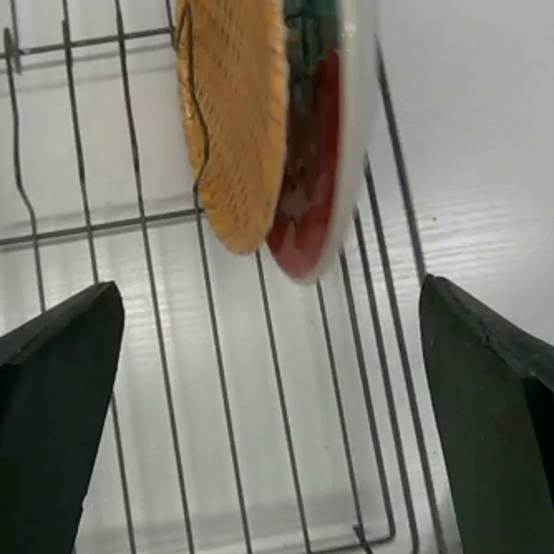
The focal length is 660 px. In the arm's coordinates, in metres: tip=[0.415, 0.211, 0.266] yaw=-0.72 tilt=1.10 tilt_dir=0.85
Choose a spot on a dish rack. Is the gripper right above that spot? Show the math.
Dish rack: pixel (262, 466)
Where the gripper would land: (282, 335)
Error right in the picture ≈ -0.012 m
Error up in the picture ≈ -0.072 m
Picture right, in the arm's axes = (cos(yaw), sin(yaw)) = (cos(-0.72), sin(-0.72)) = (0.752, -0.659)
Picture up, in the arm's axes = (-sin(yaw), cos(yaw)) = (0.659, 0.752)
Move = error right × picture right + error up × picture up = -0.012 × (0.752, -0.659) + (-0.072) × (0.659, 0.752) = (-0.056, -0.046) m
New position = tip + move = (0.415, 0.211) + (-0.056, -0.046) = (0.359, 0.165) m
Length of the move = √((-0.056)² + (-0.046)²) = 0.072 m
Lined up (within 0.02 m)? 0.072 ≥ 0.02, so no
